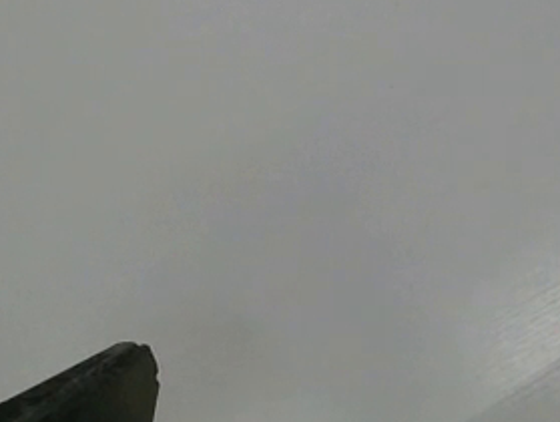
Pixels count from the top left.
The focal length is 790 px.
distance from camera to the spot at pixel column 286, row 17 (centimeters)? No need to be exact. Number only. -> 45
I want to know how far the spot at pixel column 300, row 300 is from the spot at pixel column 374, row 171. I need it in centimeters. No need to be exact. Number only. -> 8
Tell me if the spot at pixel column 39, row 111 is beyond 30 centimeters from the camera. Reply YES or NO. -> YES
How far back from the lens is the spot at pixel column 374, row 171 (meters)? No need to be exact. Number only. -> 0.41
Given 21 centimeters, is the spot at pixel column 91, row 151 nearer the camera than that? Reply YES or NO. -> NO
